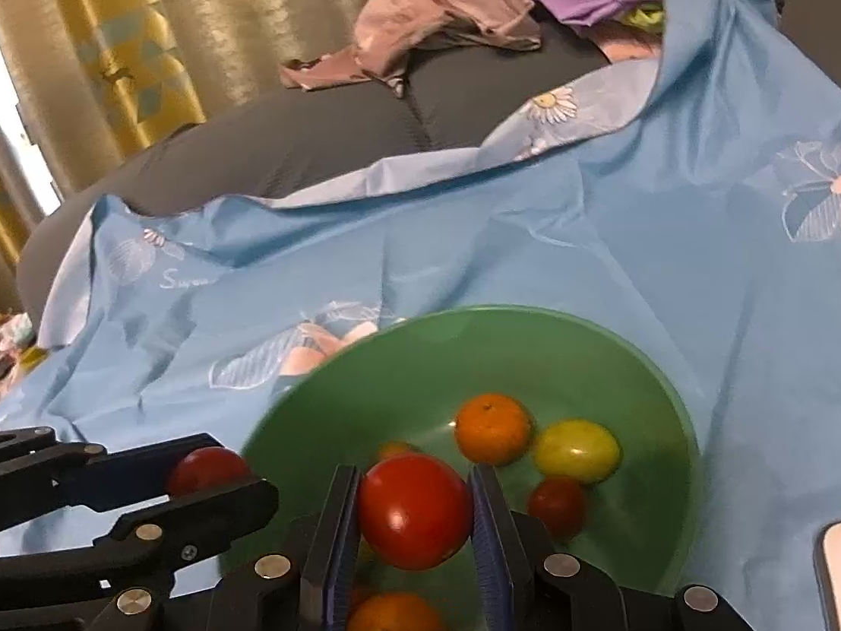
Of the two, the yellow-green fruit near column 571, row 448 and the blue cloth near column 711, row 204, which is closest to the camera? the yellow-green fruit
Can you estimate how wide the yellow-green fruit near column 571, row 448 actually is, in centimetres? 3.0 centimetres
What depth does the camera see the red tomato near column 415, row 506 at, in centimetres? 10.2 centimetres
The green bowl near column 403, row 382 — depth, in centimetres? 27.2 centimetres
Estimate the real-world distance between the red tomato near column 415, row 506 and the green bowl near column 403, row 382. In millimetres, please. 171 millimetres
